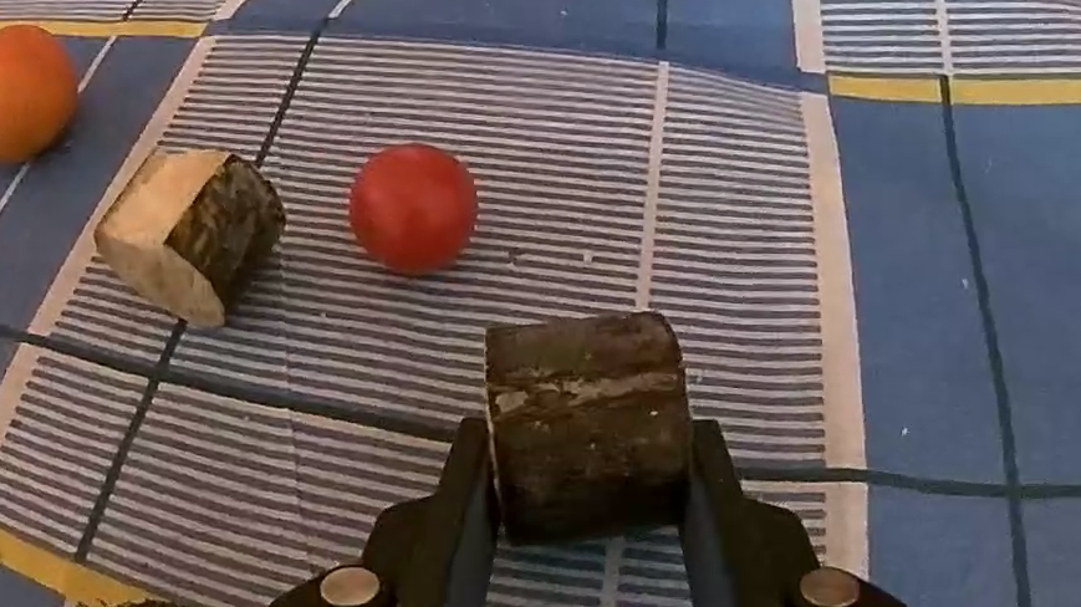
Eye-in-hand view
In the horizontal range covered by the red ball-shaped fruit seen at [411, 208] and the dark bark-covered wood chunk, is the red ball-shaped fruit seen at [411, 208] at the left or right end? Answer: left
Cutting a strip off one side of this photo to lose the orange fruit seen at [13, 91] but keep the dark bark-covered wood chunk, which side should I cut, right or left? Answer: left
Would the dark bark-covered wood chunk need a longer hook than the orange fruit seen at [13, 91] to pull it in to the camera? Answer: no
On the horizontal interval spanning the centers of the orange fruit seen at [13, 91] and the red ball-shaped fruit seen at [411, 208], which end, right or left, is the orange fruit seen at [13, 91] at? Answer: left
